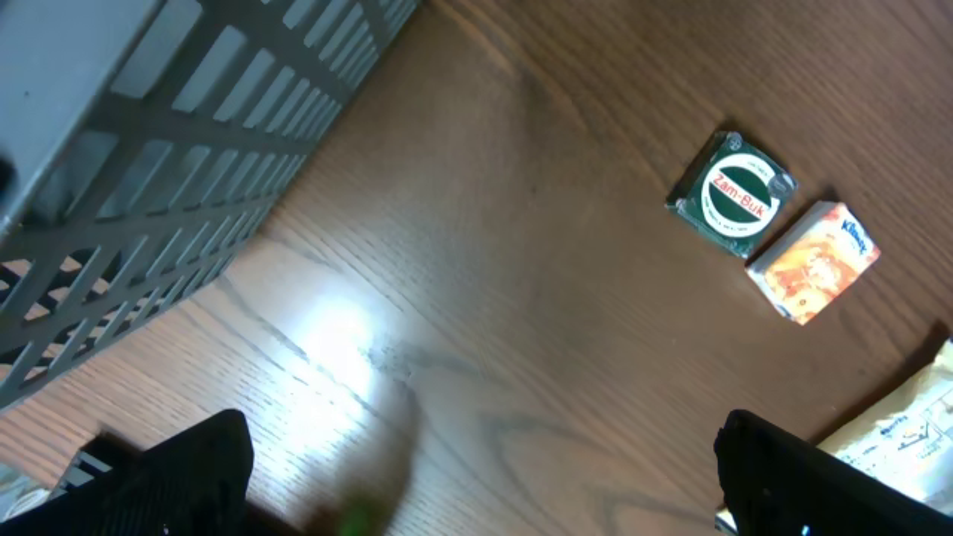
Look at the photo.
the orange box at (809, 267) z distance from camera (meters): 0.331
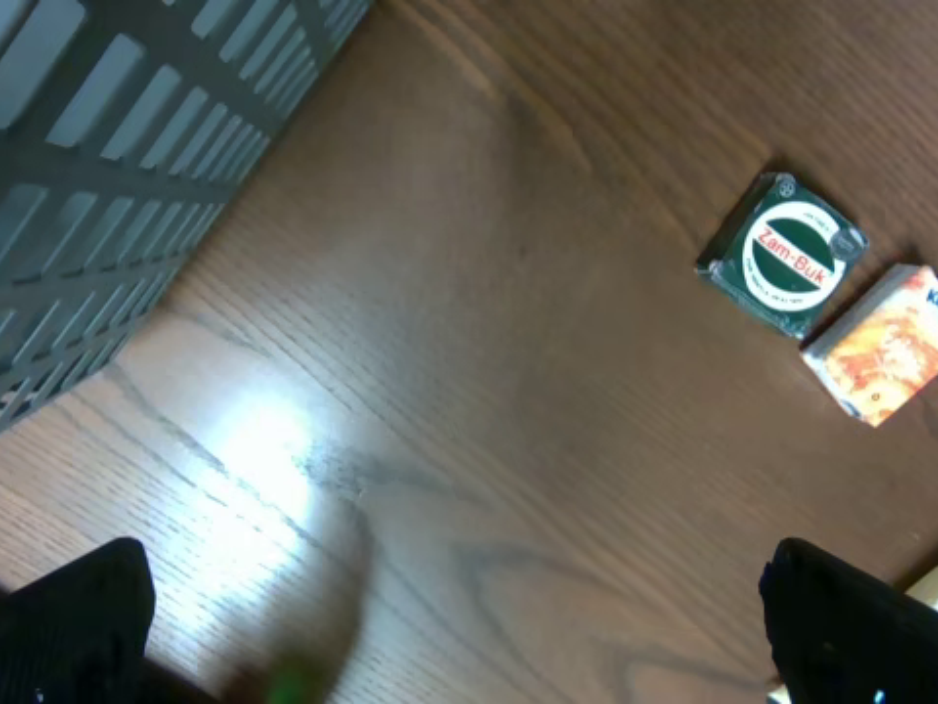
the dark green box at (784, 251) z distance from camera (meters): 0.326
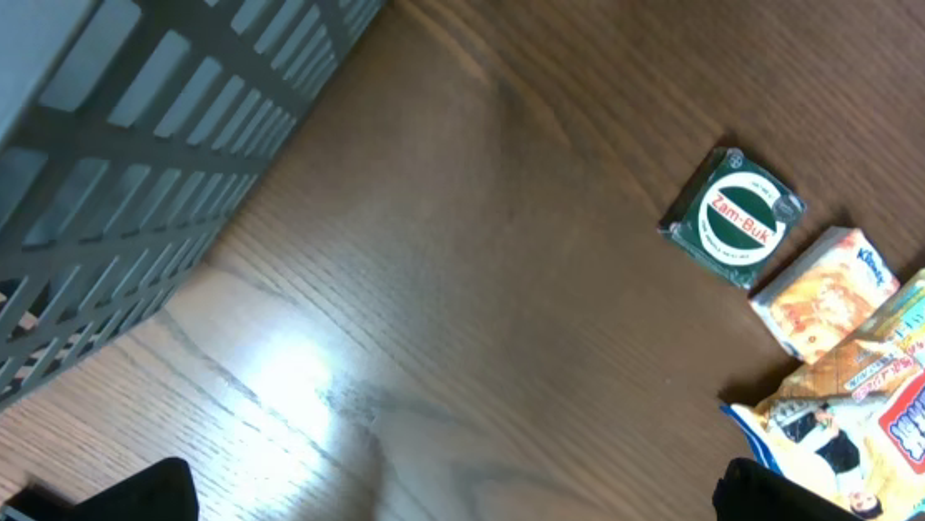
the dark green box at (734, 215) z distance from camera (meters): 0.327
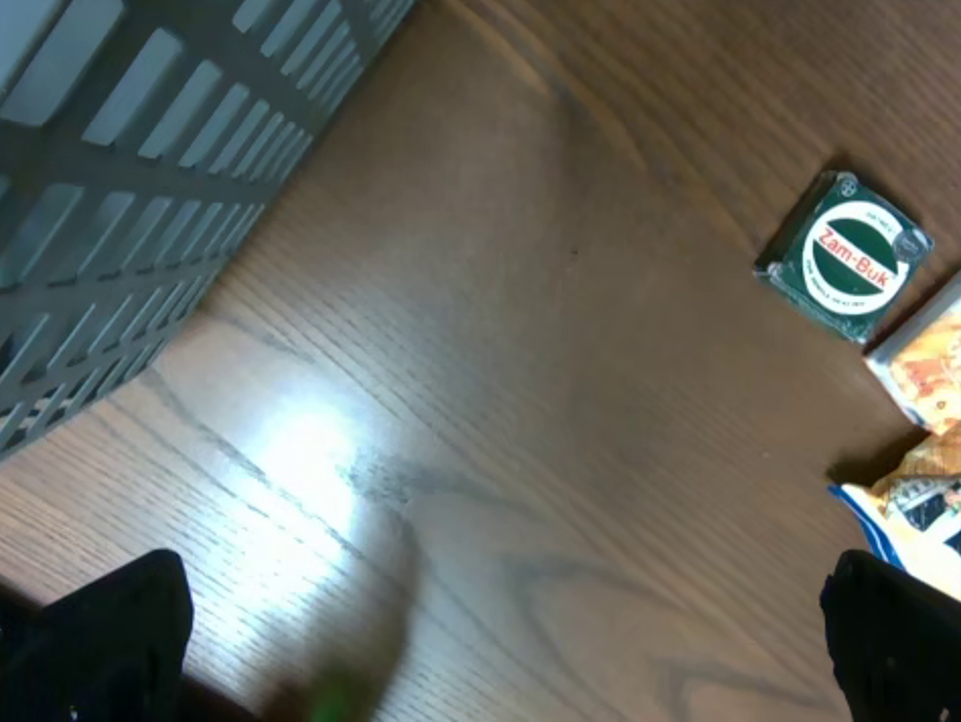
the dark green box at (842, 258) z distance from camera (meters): 0.327
